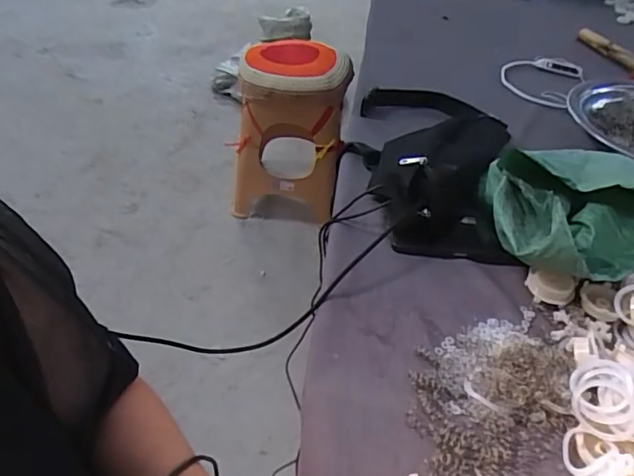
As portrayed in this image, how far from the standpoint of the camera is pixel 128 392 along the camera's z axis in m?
0.389

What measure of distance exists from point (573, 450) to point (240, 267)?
121.2 centimetres

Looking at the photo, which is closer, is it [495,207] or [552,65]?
[495,207]

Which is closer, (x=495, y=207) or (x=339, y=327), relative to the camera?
(x=339, y=327)

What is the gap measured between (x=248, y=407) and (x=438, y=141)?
81.8 centimetres

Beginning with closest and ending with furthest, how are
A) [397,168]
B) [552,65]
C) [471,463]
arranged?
1. [471,463]
2. [397,168]
3. [552,65]

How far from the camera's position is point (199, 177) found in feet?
6.362

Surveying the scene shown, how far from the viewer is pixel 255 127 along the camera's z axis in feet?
5.042

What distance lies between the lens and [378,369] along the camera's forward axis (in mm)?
548

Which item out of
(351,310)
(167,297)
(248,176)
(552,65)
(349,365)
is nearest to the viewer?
(349,365)

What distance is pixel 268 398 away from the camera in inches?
49.43

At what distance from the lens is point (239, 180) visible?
170.3 cm

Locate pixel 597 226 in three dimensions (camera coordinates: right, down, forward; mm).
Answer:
(343, -14, 646)

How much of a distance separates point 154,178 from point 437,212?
1.387 m

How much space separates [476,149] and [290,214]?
1.051 meters

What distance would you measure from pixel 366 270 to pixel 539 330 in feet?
0.688

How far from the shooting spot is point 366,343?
57.5cm

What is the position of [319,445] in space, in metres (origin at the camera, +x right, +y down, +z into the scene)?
(0.003, 0.192, 0.484)

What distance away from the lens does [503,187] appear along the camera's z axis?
672 millimetres

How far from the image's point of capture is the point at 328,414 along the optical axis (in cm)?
50.5

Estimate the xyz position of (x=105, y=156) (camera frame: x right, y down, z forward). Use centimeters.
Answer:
(-81.0, -31.2, 199.0)

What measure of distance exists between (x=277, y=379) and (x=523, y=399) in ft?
2.800

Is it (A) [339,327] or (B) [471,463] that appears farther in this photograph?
(A) [339,327]
